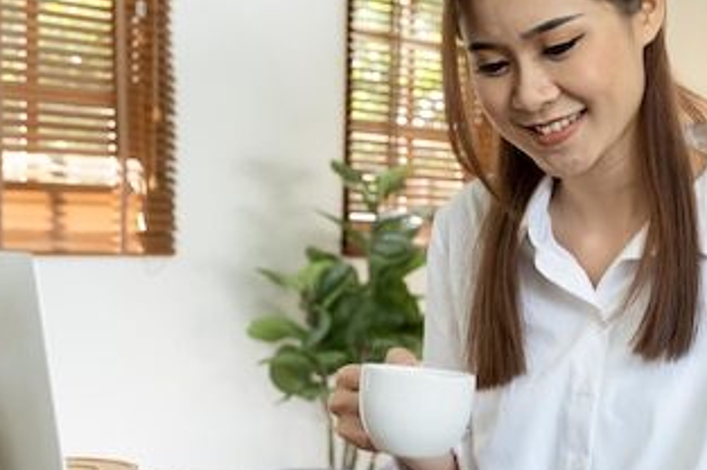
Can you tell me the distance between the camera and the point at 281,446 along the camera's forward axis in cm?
494

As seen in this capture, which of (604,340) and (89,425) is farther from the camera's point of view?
(89,425)

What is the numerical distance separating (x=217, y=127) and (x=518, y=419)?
3202 millimetres

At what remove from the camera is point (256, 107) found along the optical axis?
191 inches

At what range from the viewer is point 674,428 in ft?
4.99

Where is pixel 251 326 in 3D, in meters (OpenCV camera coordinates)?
(-0.29, 0.26, 4.57)

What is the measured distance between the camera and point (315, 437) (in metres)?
5.05

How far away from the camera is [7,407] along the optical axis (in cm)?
124

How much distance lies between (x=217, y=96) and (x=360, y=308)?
2.50 ft

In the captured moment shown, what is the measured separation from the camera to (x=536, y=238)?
1666mm

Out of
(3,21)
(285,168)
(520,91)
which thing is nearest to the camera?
(520,91)

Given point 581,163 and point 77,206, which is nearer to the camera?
point 581,163

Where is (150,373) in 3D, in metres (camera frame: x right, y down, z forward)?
(-0.59, 0.40, 4.54)

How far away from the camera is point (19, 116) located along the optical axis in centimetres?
421

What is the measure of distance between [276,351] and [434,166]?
1124 mm

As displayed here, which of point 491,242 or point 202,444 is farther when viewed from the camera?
point 202,444

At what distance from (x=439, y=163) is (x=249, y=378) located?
1.22m

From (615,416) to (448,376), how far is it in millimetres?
364

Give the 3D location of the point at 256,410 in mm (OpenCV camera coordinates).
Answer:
(-300, 541, 4872)

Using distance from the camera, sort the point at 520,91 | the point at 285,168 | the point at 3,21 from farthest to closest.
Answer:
the point at 285,168, the point at 3,21, the point at 520,91

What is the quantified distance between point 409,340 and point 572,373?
3.03 m

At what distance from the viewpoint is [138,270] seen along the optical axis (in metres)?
4.51

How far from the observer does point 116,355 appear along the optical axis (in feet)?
14.6
